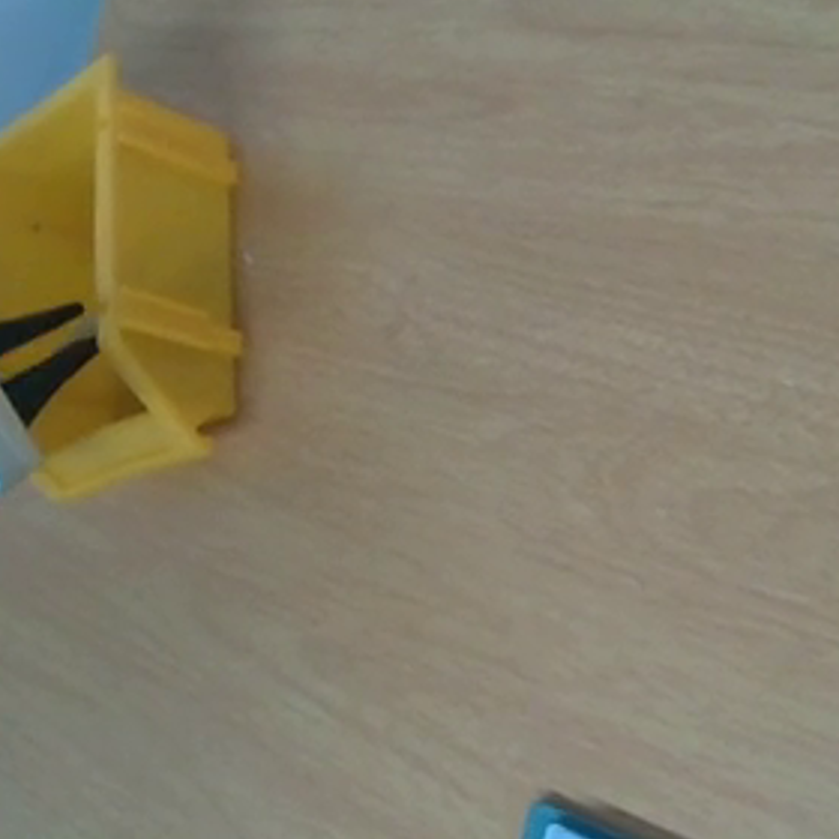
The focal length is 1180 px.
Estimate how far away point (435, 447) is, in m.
0.473
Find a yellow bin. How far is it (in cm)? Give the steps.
Pixel: (106, 190)
Edge pixels: (98, 61), (113, 480)
Span in pixels = √((113 − 98)² + (480 − 61)²) = 419 px
Actual span ≈ 19.0 cm
Depth = focal length × actual span / span in pixels = 1180 × 19.0 / 419 = 53.5 cm
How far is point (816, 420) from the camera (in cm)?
37.2
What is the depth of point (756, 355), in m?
0.389
